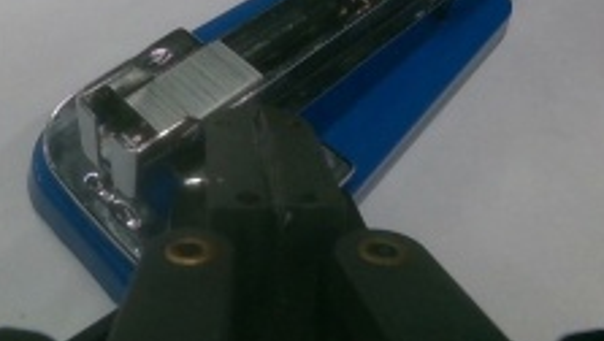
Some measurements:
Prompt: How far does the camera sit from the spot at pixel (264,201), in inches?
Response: About 3.0in.

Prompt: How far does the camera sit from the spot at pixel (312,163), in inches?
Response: About 3.3in.

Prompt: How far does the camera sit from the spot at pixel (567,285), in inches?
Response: About 5.4in.

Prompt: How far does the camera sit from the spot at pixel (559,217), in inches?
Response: About 5.8in.

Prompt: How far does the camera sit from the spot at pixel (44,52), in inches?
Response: About 5.6in.

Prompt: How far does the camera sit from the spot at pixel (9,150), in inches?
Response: About 4.9in.

